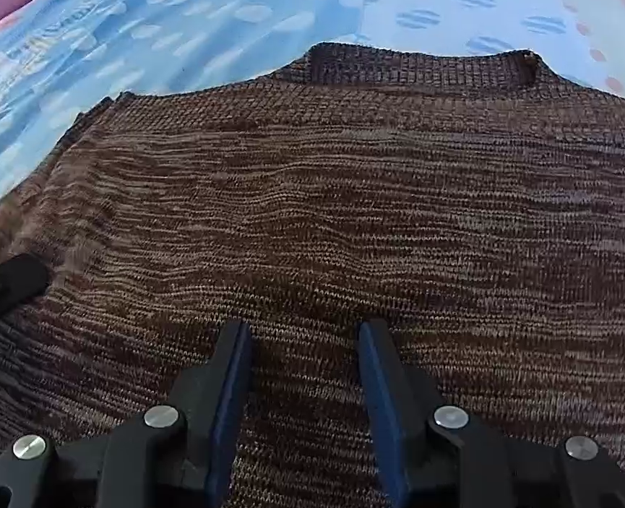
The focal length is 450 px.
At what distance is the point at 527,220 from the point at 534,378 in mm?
56

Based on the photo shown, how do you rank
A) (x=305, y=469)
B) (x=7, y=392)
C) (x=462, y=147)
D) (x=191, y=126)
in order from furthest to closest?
1. (x=191, y=126)
2. (x=462, y=147)
3. (x=7, y=392)
4. (x=305, y=469)

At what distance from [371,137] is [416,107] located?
0.030 metres

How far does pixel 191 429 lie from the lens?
0.243 feet

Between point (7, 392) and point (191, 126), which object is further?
point (191, 126)

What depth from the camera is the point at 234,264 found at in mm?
148

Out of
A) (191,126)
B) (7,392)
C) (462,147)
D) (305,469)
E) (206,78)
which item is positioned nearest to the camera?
(305,469)

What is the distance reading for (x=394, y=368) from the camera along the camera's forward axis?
0.092 m

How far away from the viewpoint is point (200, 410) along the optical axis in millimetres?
79

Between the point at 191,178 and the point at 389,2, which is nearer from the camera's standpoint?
the point at 191,178

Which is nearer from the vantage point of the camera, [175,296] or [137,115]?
[175,296]

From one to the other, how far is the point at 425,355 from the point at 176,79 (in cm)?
25.3

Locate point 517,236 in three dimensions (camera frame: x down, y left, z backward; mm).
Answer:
(-5, -67, -136)

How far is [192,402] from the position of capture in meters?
0.081

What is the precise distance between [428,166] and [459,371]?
8.1cm

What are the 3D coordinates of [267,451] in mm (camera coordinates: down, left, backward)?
(53, 12, -111)

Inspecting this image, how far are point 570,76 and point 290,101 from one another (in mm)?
156

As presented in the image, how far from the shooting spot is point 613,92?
0.189 m

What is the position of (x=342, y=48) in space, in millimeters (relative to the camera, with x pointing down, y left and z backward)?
(-111, -17, -223)

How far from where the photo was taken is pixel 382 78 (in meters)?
0.218

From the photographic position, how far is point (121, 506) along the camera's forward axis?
0.177 feet

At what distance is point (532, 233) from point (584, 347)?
0.141 feet

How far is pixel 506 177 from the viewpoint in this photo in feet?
0.496
